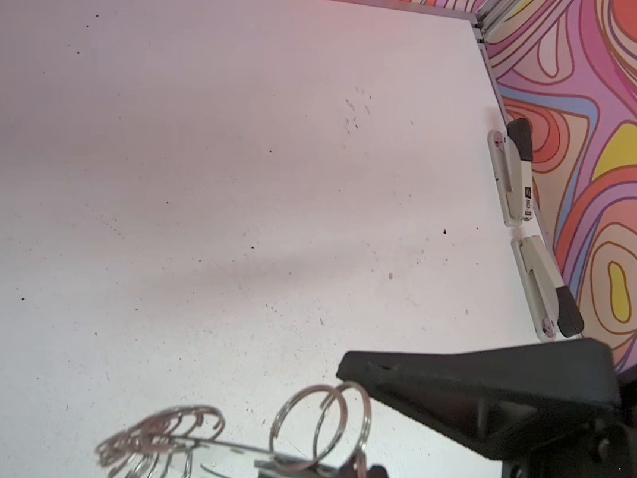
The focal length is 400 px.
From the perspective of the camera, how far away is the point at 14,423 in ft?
1.092

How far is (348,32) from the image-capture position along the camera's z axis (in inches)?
23.33

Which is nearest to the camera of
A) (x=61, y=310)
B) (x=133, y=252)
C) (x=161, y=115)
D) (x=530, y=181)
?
(x=61, y=310)

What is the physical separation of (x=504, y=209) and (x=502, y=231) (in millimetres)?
35

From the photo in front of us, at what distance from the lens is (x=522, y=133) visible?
0.592m

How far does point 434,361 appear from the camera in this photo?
11.4cm

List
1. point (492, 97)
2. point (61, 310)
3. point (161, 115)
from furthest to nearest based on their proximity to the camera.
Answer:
point (492, 97) > point (161, 115) > point (61, 310)

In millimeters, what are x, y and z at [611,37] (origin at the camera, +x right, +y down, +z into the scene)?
(441, -282, 574)

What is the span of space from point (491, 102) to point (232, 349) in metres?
0.569

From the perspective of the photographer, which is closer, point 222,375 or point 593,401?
point 593,401

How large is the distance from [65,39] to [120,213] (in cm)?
17.7

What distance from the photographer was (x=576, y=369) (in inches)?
4.04

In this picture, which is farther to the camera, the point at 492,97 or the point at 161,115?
the point at 492,97

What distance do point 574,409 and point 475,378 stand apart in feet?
0.092

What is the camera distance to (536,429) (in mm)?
119

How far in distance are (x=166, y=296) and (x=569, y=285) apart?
663mm

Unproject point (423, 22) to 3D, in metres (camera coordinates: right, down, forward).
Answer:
(0.177, -0.331, 0.666)

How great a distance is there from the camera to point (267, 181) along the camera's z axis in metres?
0.475

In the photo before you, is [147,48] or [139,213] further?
[147,48]

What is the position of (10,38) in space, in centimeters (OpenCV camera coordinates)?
(-28.6, -17.4, 42.0)

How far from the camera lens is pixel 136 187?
0.420 meters

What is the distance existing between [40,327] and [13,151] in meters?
0.150

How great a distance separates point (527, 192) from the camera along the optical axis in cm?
58.5
